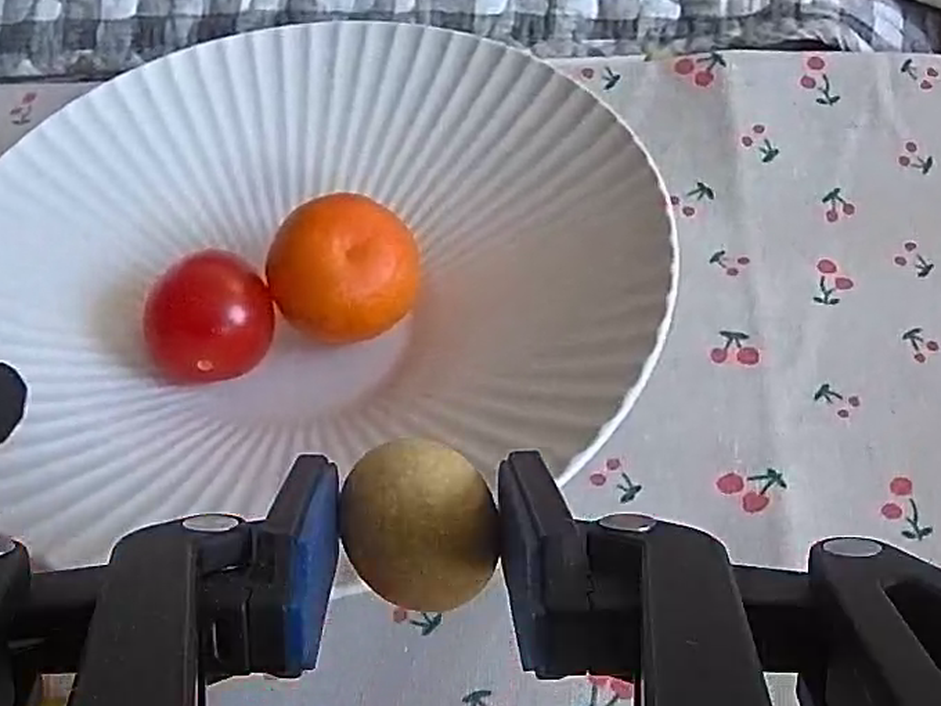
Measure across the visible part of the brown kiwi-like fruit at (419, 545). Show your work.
Physical span: about 2.3 cm
Opposite edges: (419, 438), (419, 612)
Apparent span = 612 - 438 = 174 px
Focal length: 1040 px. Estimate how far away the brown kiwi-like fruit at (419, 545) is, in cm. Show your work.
Depth = focal length * physical span / apparent span = 1040 * 2.3 / 174 = 13.7 cm
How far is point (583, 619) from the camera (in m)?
0.095
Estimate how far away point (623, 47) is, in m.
0.371
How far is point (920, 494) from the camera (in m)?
0.246
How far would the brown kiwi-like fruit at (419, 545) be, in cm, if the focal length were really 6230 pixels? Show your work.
Depth = focal length * physical span / apparent span = 6230 * 2.3 / 174 = 82.4 cm
